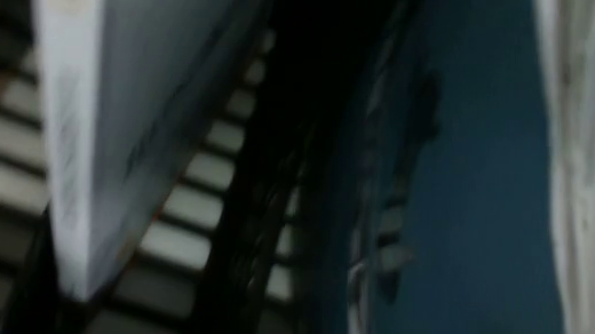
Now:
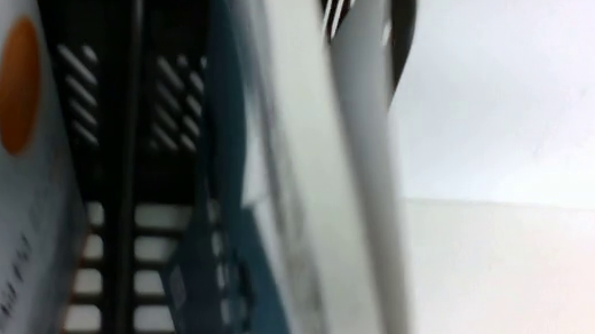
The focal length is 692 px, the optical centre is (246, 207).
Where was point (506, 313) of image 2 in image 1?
out of view
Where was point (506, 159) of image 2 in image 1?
out of view
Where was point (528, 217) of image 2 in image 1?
out of view
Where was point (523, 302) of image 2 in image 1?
out of view
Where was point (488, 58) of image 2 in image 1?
out of view
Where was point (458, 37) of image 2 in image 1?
out of view
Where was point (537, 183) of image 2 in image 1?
out of view
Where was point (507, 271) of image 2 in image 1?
out of view
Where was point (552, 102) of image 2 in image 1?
out of view
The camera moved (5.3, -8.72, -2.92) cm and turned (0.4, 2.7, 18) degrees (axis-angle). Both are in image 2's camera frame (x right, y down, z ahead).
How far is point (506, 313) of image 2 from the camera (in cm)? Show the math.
Match in image 1: out of view, so can't triangulate
Depth by eye ≈ 48.4 cm
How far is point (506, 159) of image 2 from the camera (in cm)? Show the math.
Match in image 1: out of view, so can't triangulate
Depth by eye ≈ 46.3 cm
